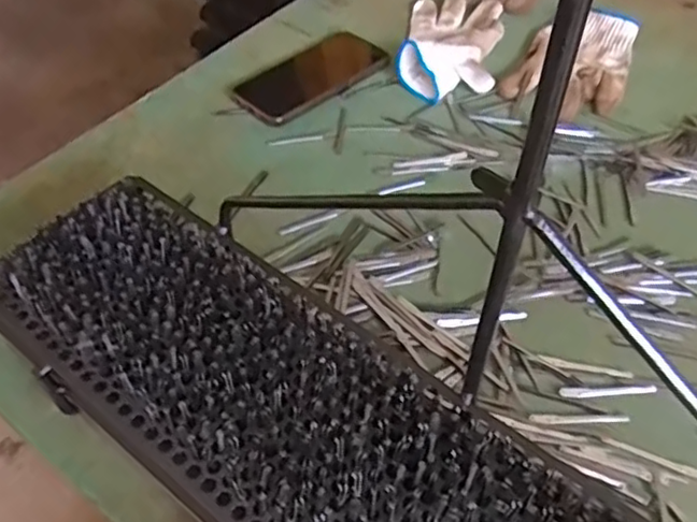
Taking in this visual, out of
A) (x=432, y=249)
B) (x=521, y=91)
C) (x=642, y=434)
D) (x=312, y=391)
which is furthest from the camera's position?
(x=521, y=91)

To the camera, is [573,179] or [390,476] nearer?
[390,476]

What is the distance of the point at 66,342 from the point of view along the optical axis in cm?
42.4

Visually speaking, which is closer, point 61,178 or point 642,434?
point 642,434

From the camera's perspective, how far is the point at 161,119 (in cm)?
67.1

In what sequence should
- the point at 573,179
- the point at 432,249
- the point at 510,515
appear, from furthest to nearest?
the point at 573,179
the point at 432,249
the point at 510,515

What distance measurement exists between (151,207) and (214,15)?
1324 mm

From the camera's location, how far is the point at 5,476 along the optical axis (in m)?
1.075

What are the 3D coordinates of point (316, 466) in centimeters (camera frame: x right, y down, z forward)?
(-1.7, 10.9, 36.1)

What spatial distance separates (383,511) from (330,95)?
45.4 cm

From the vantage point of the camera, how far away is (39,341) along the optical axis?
1.405 feet

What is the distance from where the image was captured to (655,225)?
1.911 ft

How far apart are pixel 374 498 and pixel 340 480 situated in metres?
0.020

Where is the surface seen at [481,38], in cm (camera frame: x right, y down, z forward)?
(14.3, -24.0, 73.3)

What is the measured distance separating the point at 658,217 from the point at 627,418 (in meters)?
0.207

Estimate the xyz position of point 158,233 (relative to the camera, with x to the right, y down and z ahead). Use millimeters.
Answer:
(-130, -19, 464)

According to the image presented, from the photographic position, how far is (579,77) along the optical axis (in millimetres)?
699

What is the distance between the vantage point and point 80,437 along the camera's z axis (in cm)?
45.7

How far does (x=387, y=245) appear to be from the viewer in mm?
564

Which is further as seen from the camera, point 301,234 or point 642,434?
point 301,234

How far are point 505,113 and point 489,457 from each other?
0.417 m

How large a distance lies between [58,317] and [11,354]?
10.2 centimetres

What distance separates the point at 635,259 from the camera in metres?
0.554
